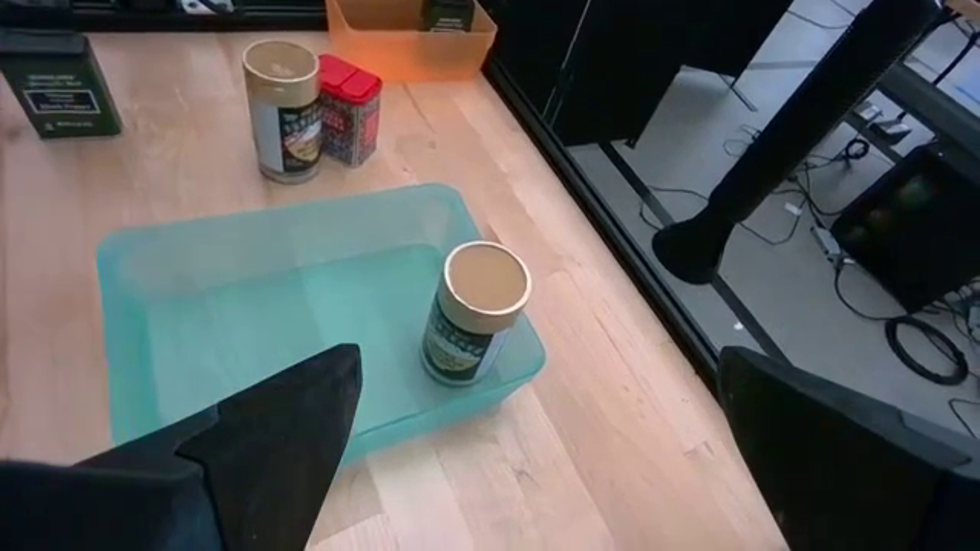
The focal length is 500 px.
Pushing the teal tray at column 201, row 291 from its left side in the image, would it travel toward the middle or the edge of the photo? The middle
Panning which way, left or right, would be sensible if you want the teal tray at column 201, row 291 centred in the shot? Left
